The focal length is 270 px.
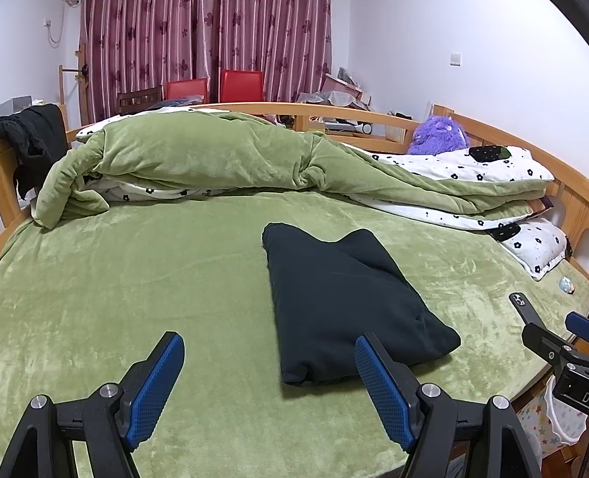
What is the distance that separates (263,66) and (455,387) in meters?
2.61

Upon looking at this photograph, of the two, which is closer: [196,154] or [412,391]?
[412,391]

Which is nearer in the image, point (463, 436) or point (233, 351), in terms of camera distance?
point (463, 436)

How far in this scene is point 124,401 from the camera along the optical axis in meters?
0.06

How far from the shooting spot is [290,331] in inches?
12.46

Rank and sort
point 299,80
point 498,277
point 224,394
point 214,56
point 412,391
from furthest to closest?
point 299,80
point 214,56
point 498,277
point 224,394
point 412,391

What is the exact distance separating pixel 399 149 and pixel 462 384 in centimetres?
137.0

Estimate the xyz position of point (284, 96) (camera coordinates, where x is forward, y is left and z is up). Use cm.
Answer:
(234.5, 7.1, 139.7)

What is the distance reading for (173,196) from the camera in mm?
743

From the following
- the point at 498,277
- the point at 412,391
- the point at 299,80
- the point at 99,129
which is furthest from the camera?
the point at 299,80

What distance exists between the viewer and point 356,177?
804 mm

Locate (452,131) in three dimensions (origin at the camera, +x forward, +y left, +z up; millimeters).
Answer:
(1176, -851, 592)

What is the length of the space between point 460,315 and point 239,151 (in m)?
0.71

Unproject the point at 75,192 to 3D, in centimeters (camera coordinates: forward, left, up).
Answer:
(60.8, 65.7, 16.2)

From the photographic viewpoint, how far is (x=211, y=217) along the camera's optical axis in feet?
2.23

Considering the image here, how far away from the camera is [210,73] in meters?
1.94

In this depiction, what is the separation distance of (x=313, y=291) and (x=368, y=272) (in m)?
0.14

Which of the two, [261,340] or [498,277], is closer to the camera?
[261,340]

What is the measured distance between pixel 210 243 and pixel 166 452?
442mm

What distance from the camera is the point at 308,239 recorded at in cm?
51.6

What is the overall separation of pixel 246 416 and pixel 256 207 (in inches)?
22.16

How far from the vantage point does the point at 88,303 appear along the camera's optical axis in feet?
1.25

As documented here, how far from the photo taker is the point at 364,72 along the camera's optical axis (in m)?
2.09
